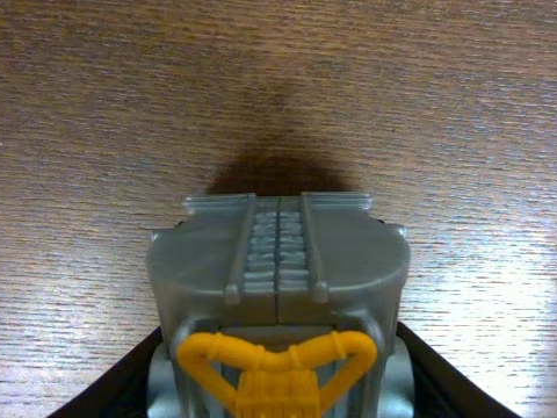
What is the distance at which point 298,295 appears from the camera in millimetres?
67

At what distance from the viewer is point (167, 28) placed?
0.347 feet

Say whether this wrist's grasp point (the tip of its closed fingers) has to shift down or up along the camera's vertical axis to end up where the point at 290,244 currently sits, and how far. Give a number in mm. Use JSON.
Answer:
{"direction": "up", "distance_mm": 26}

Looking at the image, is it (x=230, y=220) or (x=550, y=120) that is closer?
(x=230, y=220)

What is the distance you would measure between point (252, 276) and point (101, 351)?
0.351ft

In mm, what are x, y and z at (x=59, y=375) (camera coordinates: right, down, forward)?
(-87, 66, 150)

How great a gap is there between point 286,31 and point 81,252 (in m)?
0.10

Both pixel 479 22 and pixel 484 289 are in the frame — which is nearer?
pixel 479 22

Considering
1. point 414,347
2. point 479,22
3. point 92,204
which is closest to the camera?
point 414,347

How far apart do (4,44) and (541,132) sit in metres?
0.16

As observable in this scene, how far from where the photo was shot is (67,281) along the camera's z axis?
0.14 metres

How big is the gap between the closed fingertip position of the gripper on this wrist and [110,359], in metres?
0.09

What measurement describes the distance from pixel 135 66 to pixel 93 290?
0.08m

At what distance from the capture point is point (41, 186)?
123 mm

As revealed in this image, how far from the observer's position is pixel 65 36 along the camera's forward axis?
107 millimetres

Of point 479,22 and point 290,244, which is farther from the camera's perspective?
point 479,22

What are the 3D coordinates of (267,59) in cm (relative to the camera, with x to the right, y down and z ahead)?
(-0.3, -4.3, 10.8)

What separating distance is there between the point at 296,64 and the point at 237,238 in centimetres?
5.7

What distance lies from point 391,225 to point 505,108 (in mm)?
61

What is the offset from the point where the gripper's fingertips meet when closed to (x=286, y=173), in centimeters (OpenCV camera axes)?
(0.2, -4.5, 2.4)

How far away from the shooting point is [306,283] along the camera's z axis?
6.9 cm

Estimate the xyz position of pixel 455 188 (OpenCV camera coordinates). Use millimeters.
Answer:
(57, -7, 120)

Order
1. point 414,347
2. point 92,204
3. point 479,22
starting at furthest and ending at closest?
point 92,204 > point 479,22 > point 414,347

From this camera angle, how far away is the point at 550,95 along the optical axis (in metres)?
0.11

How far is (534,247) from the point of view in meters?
0.13

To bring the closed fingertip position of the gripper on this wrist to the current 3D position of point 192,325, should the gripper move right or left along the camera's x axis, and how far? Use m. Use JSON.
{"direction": "left", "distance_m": 0.017}

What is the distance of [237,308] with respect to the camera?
68 mm
